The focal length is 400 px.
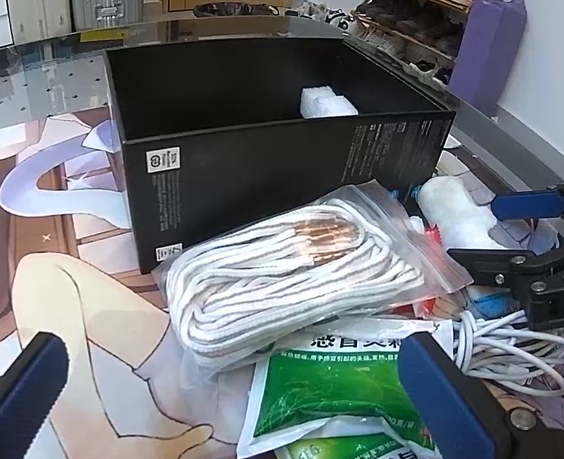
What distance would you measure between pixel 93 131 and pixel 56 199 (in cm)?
8.2

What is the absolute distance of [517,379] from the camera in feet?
0.513

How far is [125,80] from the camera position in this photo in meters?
0.218

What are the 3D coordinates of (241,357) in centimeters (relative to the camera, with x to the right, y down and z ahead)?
(-1.4, 4.6, 13.7)

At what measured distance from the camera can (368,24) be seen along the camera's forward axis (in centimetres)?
172.9

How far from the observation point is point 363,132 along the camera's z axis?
18.0 centimetres

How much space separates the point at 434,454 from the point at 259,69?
0.812 ft

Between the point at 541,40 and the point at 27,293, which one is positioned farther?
the point at 541,40

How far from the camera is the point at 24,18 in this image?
1.316 m

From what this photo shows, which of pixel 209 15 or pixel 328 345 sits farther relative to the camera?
pixel 209 15

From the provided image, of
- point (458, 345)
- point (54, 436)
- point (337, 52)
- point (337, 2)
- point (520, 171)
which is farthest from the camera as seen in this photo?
point (337, 2)

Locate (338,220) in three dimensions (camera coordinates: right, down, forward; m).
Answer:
(0.024, -0.004, 0.168)

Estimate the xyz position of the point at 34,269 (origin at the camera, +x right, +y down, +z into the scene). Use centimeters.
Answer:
(-12.5, 2.1, 17.1)

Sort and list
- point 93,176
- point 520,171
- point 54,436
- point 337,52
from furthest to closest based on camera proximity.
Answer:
point 520,171 → point 337,52 → point 93,176 → point 54,436

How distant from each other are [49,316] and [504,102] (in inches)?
70.33

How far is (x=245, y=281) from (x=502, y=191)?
0.812ft

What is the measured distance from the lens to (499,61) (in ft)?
4.194

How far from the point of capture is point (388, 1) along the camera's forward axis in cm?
162.9

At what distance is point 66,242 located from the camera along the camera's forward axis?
0.188 metres

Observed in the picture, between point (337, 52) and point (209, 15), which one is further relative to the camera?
point (209, 15)

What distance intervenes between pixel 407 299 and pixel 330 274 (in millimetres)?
36

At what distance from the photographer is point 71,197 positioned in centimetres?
21.4

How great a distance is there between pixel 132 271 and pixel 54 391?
0.099 meters
